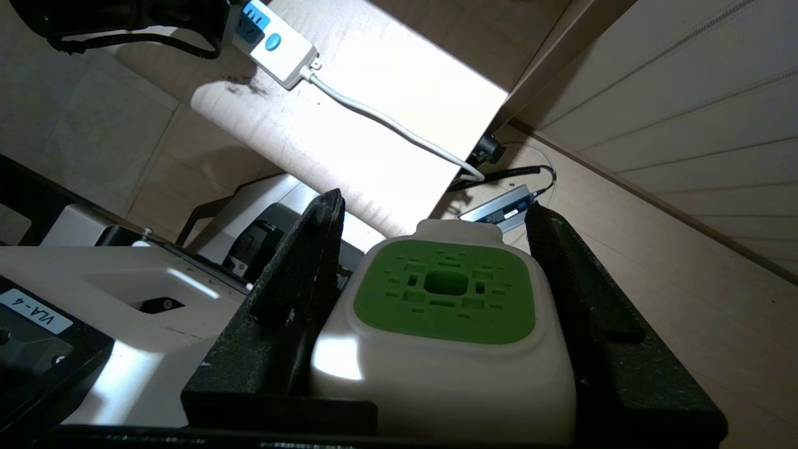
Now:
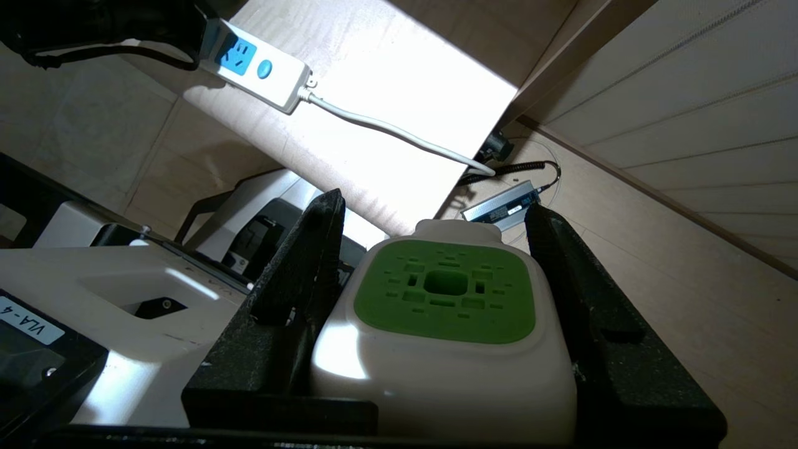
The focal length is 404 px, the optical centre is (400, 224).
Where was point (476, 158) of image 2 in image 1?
[469, 161]
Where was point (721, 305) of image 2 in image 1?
[717, 307]
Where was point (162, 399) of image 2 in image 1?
[165, 388]
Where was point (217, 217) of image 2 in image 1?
[217, 222]
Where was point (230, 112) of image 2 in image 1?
[230, 117]
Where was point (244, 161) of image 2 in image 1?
[243, 167]
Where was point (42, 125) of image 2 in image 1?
[44, 133]
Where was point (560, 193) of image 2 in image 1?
[555, 197]
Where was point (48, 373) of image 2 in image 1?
[58, 360]
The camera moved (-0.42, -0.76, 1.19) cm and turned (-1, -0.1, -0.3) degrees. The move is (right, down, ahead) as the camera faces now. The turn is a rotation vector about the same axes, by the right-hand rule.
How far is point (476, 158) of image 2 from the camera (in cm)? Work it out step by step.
Match in image 1: (469, 161)
Lens distortion: small
Without the rotation = (469, 161) rotated by (1, 0.1, 0.3) degrees = (470, 154)
Shift in x = 470 - 476 = -6 px, too small to triangulate
Depth ~ 45.4 cm
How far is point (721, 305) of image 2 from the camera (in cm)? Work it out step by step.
Match in image 1: (717, 307)
Lens distortion: small
Without the rotation = (717, 307) rotated by (1, 0.1, 0.3) degrees = (717, 301)
Shift in x = 717 - 721 = -4 px, too small to triangulate
Depth ~ 111.2 cm
